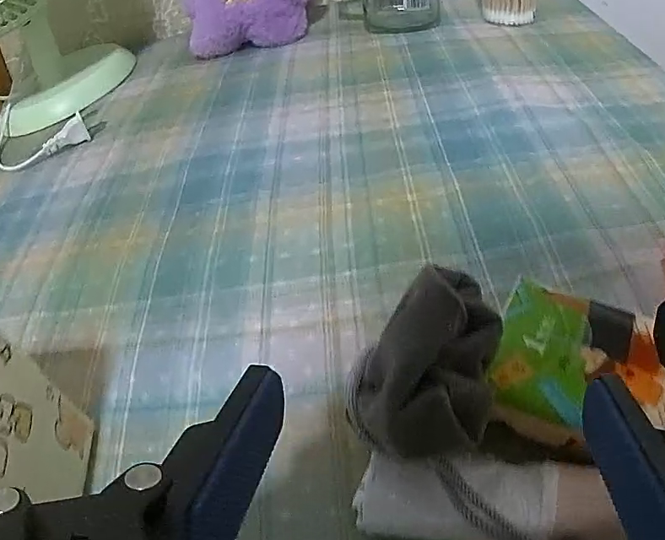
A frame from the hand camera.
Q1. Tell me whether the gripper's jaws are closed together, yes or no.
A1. No, they are apart.

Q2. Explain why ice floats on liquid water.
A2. Ice floats because water expands as it freezes, making ice less dense than liquid water.

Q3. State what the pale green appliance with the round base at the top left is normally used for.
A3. It looks like a fan, which is normally used to blow air and keep people cool.

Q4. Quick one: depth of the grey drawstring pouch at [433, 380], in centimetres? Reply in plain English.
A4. It's about 13.5 cm away.

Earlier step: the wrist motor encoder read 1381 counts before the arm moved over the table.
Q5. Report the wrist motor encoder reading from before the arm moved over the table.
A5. 1381 counts

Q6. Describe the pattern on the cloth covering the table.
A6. It has a plaid pattern of blue, green, yellow and white with thin pale lines.

